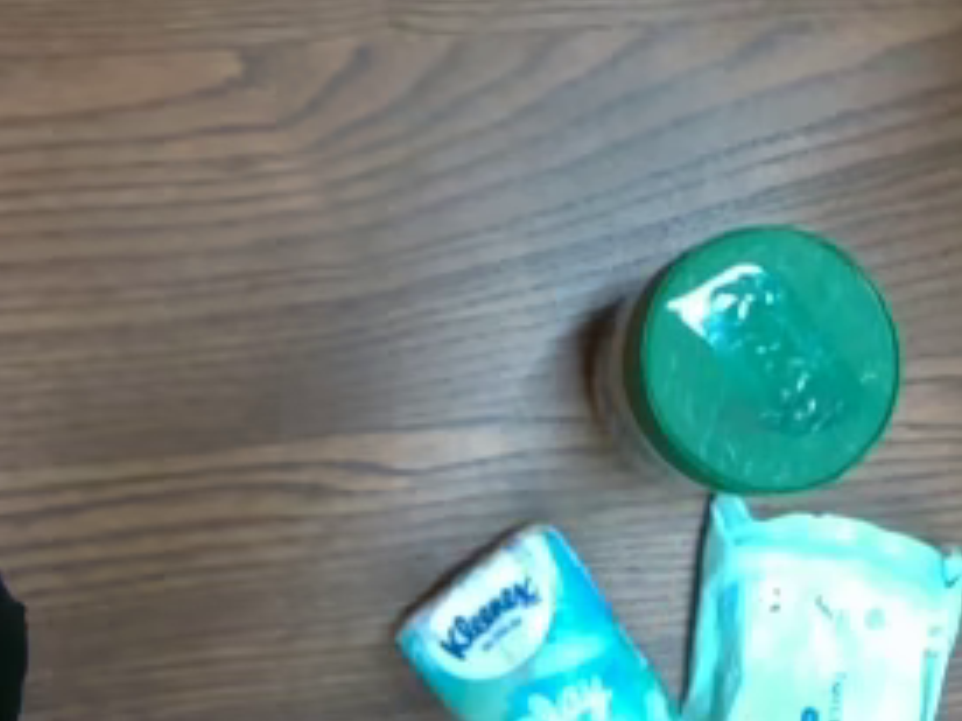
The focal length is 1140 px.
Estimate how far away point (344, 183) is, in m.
0.35
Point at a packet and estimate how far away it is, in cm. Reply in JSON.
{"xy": [827, 593], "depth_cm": 32.5}
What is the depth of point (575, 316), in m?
0.35
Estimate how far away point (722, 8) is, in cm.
38.2
